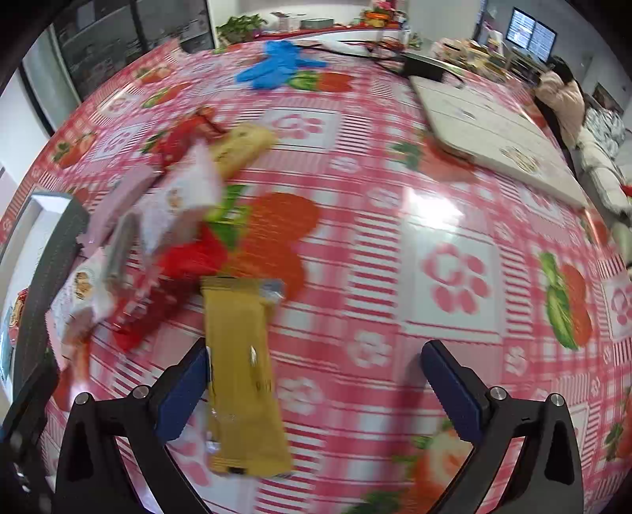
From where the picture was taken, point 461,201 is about 15 cm away.
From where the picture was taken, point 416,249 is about 13 cm away.
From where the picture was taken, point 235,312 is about 10 cm away.
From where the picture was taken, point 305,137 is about 18 cm away.
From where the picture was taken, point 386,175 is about 16 cm away.
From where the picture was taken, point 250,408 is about 9 cm away.
